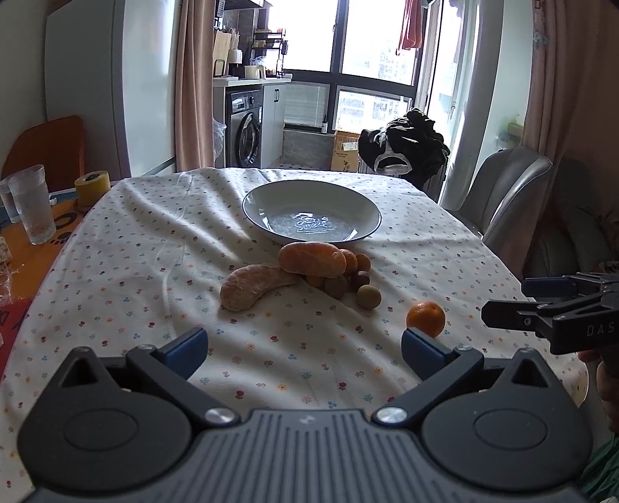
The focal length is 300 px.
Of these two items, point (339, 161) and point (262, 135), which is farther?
point (339, 161)

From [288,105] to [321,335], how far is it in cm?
299.4

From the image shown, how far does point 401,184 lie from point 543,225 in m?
1.063

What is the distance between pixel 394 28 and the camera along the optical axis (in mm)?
2091

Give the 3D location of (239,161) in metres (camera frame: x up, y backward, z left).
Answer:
(0.619, -1.912, 0.477)

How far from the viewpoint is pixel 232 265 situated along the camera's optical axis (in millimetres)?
357

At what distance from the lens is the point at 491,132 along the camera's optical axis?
3.836 ft

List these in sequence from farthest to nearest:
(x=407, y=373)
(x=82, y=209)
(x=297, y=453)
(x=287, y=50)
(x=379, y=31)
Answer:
(x=287, y=50)
(x=379, y=31)
(x=82, y=209)
(x=407, y=373)
(x=297, y=453)

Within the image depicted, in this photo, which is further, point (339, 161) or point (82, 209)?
point (339, 161)

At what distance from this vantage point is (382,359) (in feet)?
0.866

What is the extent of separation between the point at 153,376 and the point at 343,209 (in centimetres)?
44.8

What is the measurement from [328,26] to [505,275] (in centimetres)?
294.1

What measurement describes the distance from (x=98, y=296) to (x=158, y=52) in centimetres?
110.5

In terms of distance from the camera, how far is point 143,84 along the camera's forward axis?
0.851 metres

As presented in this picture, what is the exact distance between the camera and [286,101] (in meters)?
2.743

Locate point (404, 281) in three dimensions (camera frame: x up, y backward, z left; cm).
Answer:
(-3.9, -36.8, -12.4)

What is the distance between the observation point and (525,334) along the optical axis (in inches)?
11.53

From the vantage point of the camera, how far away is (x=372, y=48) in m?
2.287

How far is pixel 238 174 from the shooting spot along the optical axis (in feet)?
2.054

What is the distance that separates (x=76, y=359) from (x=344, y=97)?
3084 mm

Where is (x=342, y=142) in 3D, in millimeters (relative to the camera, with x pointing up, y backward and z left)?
(984, -2518, -296)

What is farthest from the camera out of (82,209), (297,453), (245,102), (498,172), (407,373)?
(245,102)

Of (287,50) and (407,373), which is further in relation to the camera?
(287,50)
